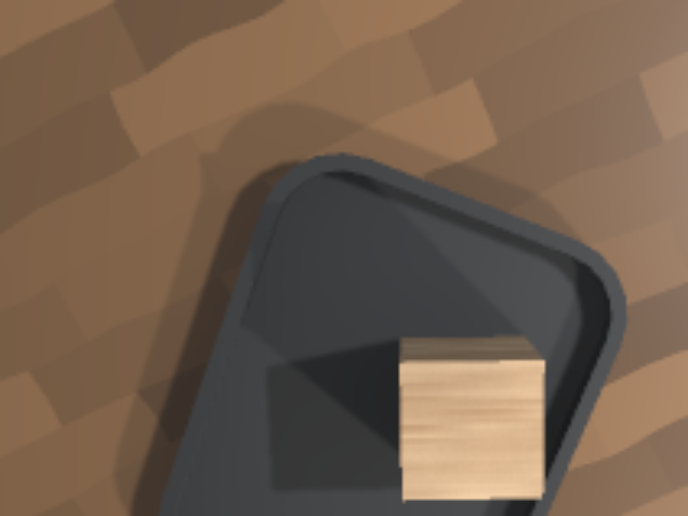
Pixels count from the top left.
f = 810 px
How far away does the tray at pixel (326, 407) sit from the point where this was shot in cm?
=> 24.0
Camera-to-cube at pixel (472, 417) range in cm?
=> 20.0
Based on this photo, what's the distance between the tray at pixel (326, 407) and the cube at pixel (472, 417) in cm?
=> 5.5
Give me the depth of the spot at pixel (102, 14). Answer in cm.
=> 24.2
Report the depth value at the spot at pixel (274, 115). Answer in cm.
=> 23.9
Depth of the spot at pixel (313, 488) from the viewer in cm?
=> 24.2
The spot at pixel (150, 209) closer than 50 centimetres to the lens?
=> Yes
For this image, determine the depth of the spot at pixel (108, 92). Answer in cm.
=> 24.3
